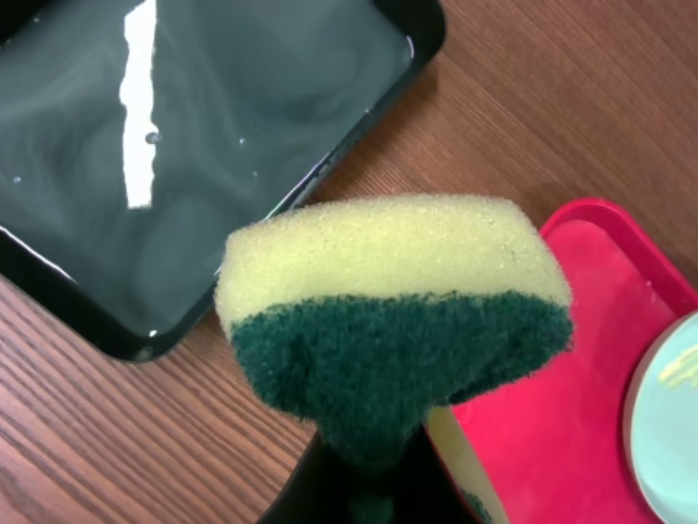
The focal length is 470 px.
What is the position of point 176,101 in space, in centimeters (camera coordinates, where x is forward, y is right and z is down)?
(28.1, -10.0, -9.4)

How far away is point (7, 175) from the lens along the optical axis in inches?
10.36

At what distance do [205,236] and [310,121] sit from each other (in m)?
0.10

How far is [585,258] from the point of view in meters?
0.33

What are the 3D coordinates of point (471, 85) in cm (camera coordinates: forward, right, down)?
(32.1, 8.5, -12.2)

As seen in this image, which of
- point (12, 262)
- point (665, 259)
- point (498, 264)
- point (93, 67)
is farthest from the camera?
point (665, 259)

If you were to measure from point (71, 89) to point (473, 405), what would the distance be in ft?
1.02

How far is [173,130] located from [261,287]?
0.24 m

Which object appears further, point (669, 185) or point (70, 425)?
point (669, 185)

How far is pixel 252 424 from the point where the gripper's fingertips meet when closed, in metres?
0.21

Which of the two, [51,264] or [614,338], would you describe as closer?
[51,264]

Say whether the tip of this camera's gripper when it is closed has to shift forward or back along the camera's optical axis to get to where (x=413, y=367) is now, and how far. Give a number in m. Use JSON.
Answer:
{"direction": "back", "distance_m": 0.028}

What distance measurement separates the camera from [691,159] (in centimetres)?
35.7

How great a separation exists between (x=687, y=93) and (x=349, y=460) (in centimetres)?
42.5

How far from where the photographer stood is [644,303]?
0.34 m

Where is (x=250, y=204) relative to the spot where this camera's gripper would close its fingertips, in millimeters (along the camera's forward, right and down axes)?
(192, -63, -68)

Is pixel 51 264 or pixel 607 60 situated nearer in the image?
pixel 51 264

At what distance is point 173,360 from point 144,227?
78 mm

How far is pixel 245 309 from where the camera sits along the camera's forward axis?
0.07m

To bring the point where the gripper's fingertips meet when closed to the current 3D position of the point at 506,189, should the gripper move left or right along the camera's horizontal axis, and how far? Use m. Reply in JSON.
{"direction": "right", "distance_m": 0.106}

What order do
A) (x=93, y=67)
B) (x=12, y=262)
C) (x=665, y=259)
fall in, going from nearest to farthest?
(x=12, y=262)
(x=93, y=67)
(x=665, y=259)

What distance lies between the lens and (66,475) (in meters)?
0.27

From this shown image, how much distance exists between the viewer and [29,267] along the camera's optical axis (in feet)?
0.84

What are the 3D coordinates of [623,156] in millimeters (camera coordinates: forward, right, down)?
(344, 207, -80)

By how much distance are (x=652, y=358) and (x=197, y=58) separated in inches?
14.11

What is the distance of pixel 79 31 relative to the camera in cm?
27.2

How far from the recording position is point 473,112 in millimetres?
321
